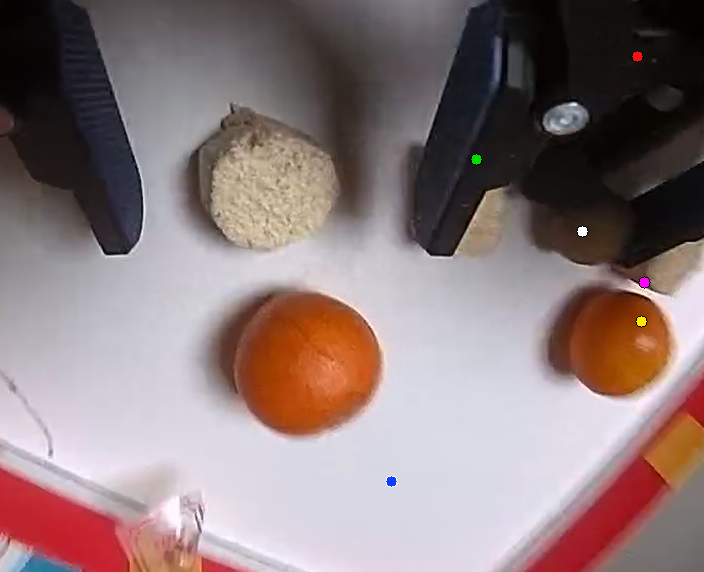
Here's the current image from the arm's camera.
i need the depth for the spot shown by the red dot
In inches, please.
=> 3.1 inches
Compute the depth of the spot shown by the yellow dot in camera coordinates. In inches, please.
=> 6.5 inches
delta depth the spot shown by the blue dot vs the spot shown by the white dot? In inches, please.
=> 1.3 inches
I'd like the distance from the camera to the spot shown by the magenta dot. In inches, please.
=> 6.6 inches
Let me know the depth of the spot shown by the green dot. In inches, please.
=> 3.7 inches
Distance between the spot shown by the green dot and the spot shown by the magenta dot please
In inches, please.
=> 3.9 inches
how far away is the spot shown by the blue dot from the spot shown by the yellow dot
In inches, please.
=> 3.5 inches
